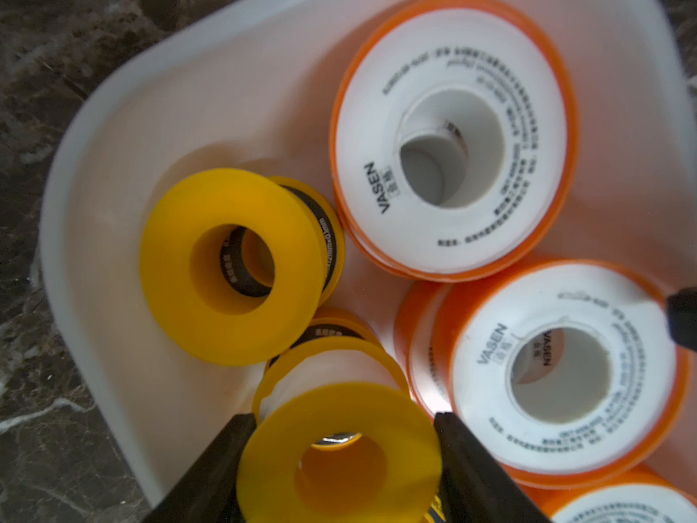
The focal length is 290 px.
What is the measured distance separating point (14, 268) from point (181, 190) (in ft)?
0.377

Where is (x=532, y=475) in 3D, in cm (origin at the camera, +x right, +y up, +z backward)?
(6.1, -6.7, -9.9)

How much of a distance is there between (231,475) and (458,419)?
0.065 m

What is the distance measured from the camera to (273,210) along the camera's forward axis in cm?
8.9

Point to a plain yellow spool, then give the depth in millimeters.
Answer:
(272, 471), 74 millimeters

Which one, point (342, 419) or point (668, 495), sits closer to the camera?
point (342, 419)

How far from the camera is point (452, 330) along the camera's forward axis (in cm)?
9.5

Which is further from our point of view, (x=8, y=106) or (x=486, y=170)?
(x=8, y=106)

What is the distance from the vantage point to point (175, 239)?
8.8cm

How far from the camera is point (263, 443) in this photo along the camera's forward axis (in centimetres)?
7.3

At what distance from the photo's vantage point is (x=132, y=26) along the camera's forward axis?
0.123 metres

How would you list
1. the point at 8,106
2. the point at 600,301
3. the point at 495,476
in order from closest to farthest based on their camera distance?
the point at 495,476, the point at 600,301, the point at 8,106

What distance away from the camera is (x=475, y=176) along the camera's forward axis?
95 mm

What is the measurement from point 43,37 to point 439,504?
22.6 centimetres

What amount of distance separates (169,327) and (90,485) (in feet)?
0.407

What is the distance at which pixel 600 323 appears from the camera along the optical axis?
0.093 meters

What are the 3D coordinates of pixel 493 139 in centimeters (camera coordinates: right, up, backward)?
(4.4, 3.4, -8.9)

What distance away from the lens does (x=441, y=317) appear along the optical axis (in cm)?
10.6
